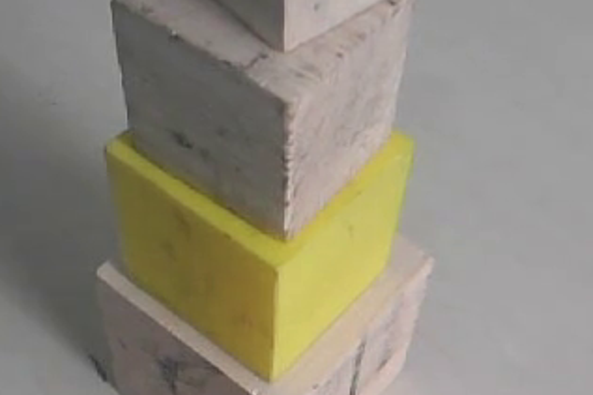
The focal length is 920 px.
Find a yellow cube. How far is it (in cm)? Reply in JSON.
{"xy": [260, 294], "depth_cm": 24.3}
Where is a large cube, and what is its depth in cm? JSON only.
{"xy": [266, 130], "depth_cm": 20.3}
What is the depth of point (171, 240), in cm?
25.4
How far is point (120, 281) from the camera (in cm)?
29.2
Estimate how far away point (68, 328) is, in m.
0.370
